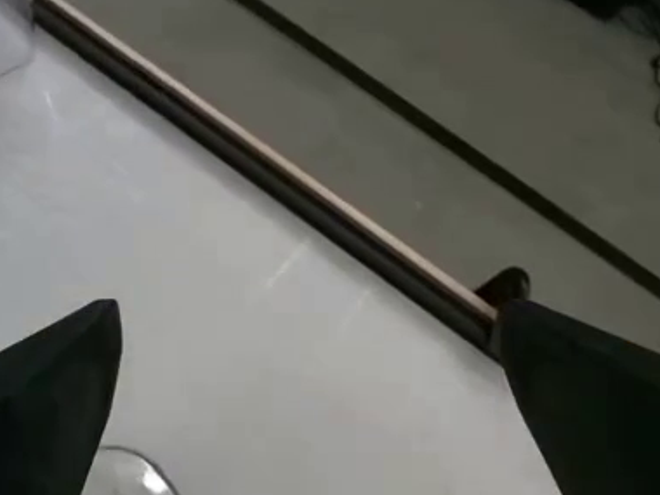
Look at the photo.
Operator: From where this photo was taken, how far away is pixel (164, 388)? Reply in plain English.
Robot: The z-distance from the camera to pixel (164, 388) is 37 cm.
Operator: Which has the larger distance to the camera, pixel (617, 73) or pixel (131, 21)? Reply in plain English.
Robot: In terms of distance to the camera, between pixel (617, 73) and pixel (131, 21) the larger belongs to pixel (617, 73).
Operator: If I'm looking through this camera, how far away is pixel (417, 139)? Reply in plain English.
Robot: Pixel (417, 139) sits 172 cm from the camera.
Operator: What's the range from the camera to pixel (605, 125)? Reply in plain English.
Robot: From where the picture was taken, pixel (605, 125) is about 198 cm away.
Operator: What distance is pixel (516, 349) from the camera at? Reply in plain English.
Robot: The distance from the camera to pixel (516, 349) is 11 cm.
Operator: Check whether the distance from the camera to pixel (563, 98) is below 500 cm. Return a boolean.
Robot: true
